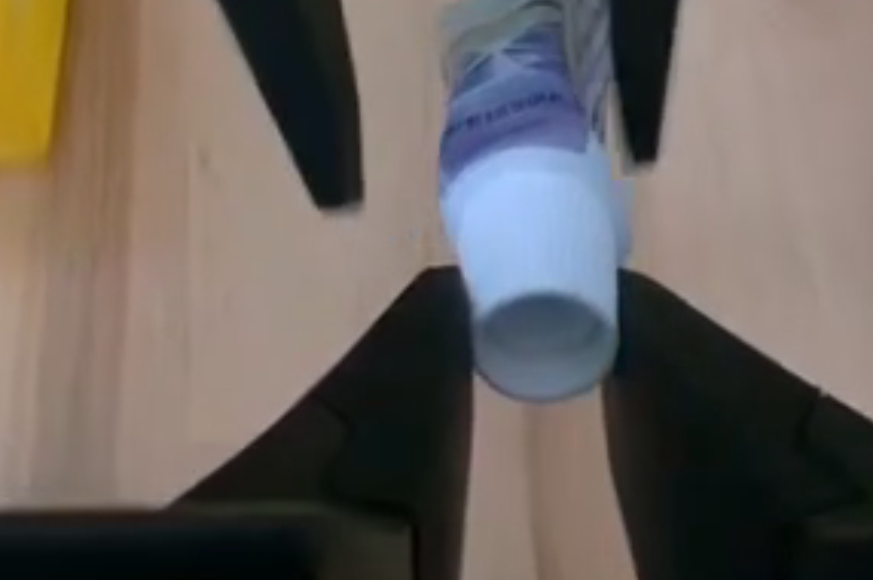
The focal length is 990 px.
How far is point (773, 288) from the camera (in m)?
0.26
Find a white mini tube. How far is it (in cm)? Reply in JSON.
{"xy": [532, 206], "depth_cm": 10.1}
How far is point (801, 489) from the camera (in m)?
0.06
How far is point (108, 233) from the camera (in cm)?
30.2
